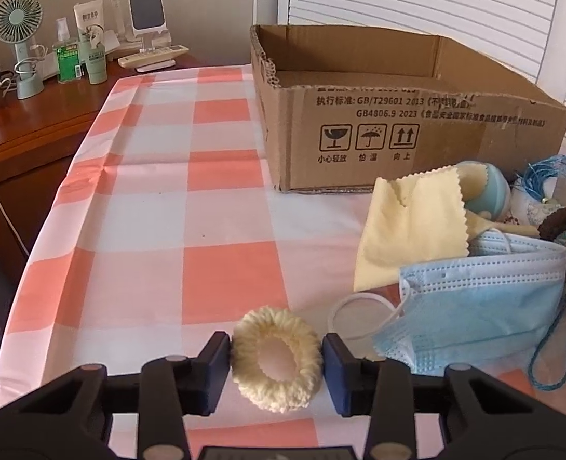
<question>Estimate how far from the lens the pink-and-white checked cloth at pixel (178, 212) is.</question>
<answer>250 mm</answer>
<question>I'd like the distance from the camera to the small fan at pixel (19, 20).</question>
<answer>513 mm</answer>
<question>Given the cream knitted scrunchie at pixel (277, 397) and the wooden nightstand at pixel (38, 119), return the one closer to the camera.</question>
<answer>the cream knitted scrunchie</answer>
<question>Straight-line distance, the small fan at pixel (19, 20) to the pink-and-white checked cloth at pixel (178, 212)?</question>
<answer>620 mm</answer>
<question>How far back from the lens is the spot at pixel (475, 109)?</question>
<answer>239 mm</answer>
